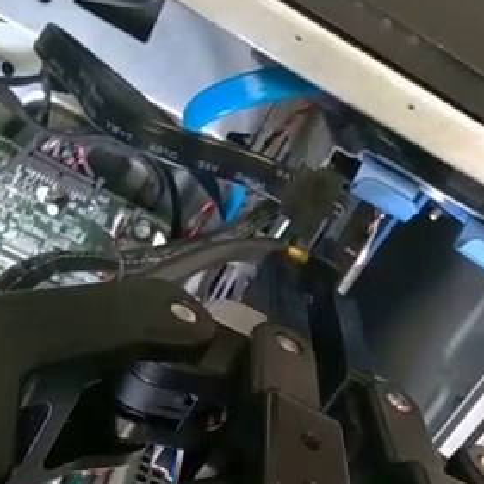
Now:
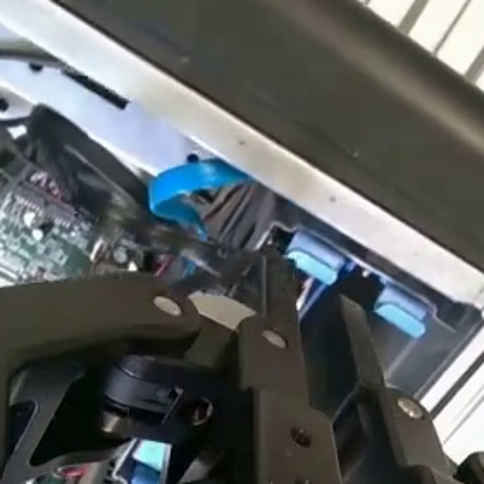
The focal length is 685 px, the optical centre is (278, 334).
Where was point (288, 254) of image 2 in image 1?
[356, 184]
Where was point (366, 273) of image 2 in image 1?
[441, 208]
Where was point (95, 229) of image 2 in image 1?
[115, 202]
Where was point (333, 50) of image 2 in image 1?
out of view
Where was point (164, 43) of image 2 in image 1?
out of view
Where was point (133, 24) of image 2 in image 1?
out of view
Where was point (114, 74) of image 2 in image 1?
out of view
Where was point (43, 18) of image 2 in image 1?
out of view
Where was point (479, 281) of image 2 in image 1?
out of view
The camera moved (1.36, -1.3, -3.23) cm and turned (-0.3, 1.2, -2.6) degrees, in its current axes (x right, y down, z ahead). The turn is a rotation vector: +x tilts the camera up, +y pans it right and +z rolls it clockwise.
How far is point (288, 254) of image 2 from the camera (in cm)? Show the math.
In image 1: (356, 184)
Lens distortion: small
Without the rotation = (356, 184) rotated by (0.3, -1.2, 2.6) degrees = (348, 184)
Disparity in y = 184 − 254 = -70 px
Pixels from centre = 184 − 334 = -150 px
Depth = (focal length × move down − pixels from centre × move ahead) / disparity = (685 × (-1.3) − (-150) × (-3.23)) / (-70) = (-890.5 − 484.5) / (-70) = -1375 / (-70) = 19.6 cm
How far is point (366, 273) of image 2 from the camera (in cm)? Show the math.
In image 1: (441, 208)
Lens distortion: small
Without the rotation = (441, 208) rotated by (0.3, -1.2, 2.6) degrees = (432, 212)
Disparity in x = 432 − 366 = 66 px
Pixels from centre = 432 − 278 = 154 px
Depth = (focal length × move right − pixels from centre × move ahead) / disparity = (685 × 1.36 − 154 × (-3.23)) / 66 = (931.6 − (-497.42)) / 66 = 1429.02 / 66 = 21.7 cm
